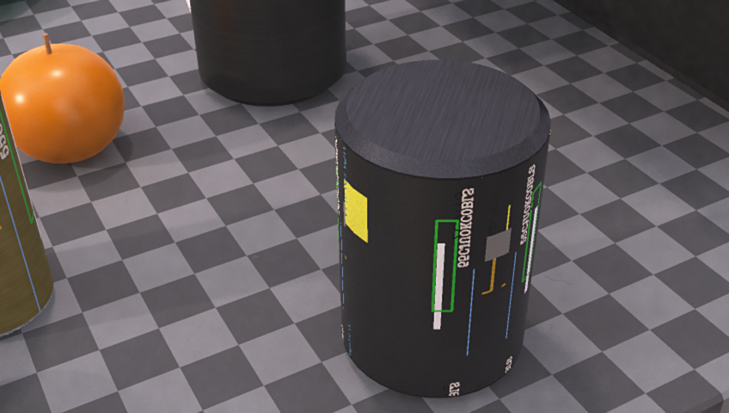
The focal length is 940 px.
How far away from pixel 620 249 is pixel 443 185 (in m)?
0.17

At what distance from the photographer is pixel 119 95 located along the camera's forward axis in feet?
1.57

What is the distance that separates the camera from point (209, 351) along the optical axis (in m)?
0.38

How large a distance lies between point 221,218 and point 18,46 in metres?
0.23

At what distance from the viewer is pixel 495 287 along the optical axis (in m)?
0.33

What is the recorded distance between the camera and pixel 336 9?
519mm

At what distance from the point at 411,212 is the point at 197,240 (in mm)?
164

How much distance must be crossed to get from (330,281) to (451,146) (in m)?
0.13

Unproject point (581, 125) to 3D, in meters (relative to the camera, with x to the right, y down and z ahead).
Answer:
(0.119, -0.045, 0.515)

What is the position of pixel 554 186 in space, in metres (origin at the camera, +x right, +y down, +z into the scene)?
(0.095, -0.010, 0.470)

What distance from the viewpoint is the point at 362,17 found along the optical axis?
0.62 metres

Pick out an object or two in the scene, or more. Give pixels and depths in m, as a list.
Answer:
- can (438, 223): 0.305 m

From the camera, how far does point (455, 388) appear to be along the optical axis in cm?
35.3

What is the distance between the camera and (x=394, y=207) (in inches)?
12.04

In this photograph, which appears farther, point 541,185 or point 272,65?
point 272,65

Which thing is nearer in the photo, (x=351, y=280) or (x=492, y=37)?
(x=351, y=280)

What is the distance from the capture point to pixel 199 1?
50.6 cm
